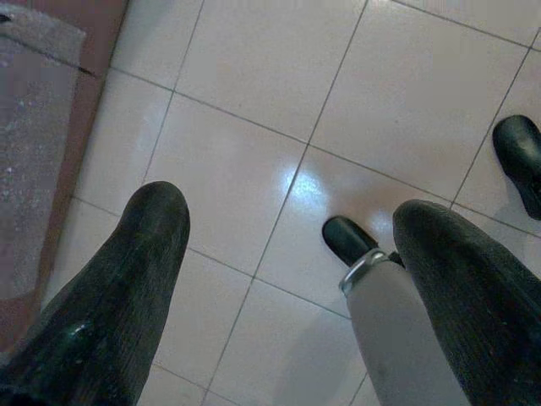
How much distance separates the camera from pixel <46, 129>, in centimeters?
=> ~51.6 cm.
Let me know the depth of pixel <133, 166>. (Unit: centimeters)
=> ~69.5 cm.
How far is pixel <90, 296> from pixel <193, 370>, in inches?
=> ~31.5 in.
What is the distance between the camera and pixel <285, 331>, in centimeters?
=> ~70.5 cm.
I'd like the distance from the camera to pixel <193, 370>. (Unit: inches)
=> ~29.9 in.
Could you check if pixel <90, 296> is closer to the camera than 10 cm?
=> Yes.
